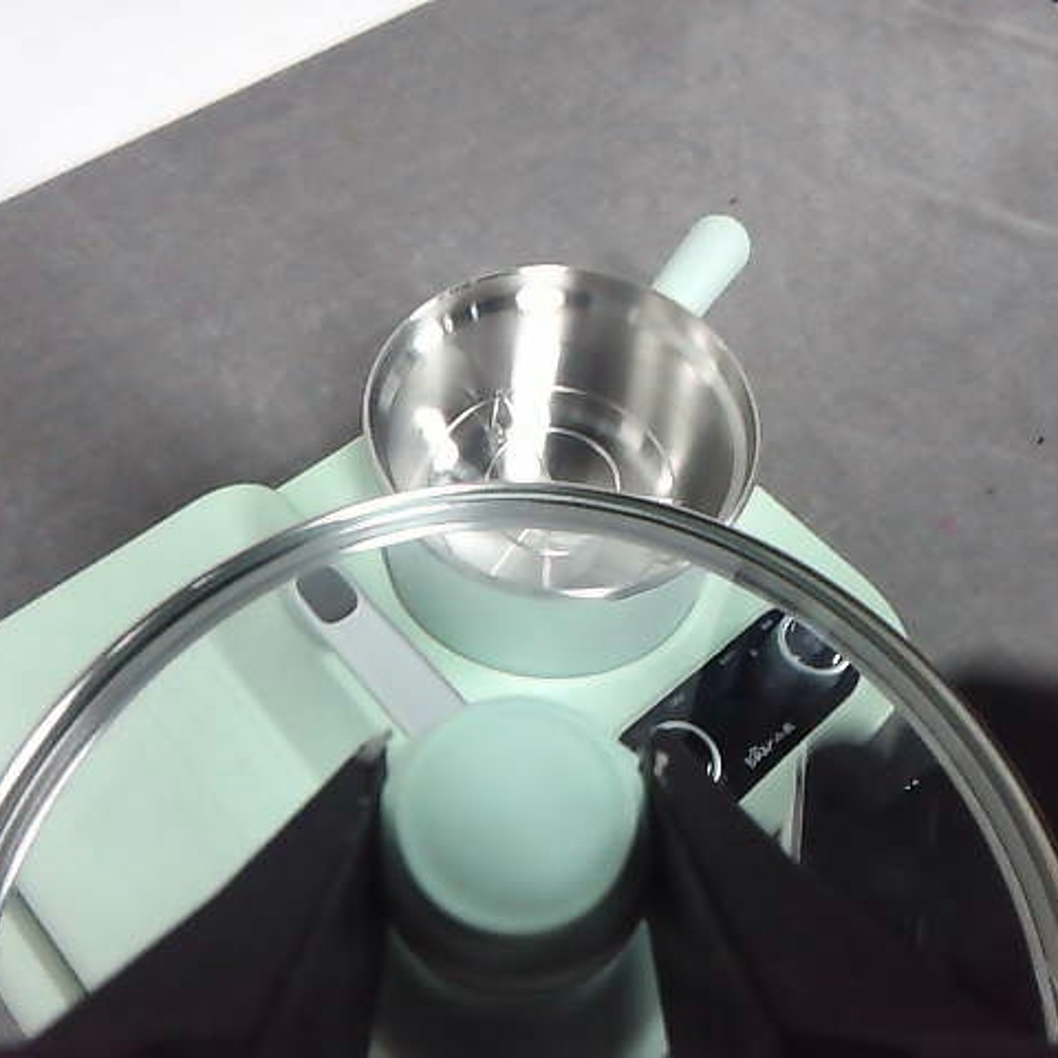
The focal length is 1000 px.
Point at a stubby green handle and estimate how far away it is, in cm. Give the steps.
Pixel: (702, 258)
Endpoints: (680, 242), (730, 281)
Size in the image = sqrt((730 - 680)^2 + (281 - 242)^2) = 63 px
Physical size: about 3.1 cm
Depth = focal length * physical size / size in the image = 1000 * 3.1 / 63 = 49.2 cm
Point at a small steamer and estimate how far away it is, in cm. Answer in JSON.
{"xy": [565, 422], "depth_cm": 43.7}
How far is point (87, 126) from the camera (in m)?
0.633
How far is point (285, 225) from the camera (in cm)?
62.9
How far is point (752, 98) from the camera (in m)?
0.714
